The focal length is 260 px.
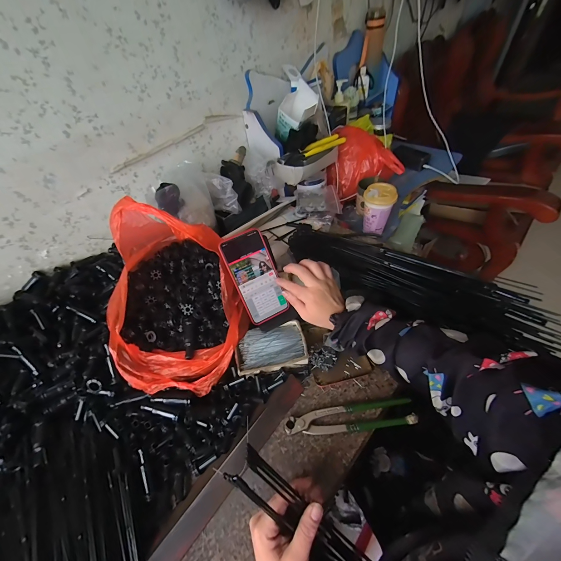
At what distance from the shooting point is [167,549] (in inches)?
12.71

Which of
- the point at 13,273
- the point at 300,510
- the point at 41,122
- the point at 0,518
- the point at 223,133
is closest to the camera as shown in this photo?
the point at 300,510

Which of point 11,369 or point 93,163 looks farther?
point 93,163

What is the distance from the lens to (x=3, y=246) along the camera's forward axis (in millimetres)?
486

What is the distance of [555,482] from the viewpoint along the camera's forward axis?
0.18 m

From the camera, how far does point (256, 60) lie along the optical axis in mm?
677

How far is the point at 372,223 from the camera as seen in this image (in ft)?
2.34

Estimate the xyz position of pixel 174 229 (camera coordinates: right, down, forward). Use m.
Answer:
(-0.164, -0.079, 0.398)

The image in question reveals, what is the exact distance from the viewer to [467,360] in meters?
0.29

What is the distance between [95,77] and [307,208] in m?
0.52

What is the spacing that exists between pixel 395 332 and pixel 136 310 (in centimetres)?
42.7

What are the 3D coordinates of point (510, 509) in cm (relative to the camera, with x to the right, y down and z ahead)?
(17.4, 17.4, 19.3)

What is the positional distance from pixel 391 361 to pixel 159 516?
0.38 metres

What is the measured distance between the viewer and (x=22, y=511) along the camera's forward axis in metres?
0.34

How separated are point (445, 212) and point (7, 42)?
1.60m

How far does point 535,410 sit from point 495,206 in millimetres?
1146

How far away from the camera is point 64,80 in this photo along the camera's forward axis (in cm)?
44.6

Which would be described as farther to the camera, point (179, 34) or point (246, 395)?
point (179, 34)

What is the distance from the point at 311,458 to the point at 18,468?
426 mm

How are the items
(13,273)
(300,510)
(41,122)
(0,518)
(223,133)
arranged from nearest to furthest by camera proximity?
(300,510), (0,518), (41,122), (13,273), (223,133)

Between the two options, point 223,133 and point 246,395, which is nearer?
point 246,395

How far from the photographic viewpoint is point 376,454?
19.98 inches

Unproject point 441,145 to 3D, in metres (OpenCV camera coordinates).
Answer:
(0.605, -0.506, 0.961)
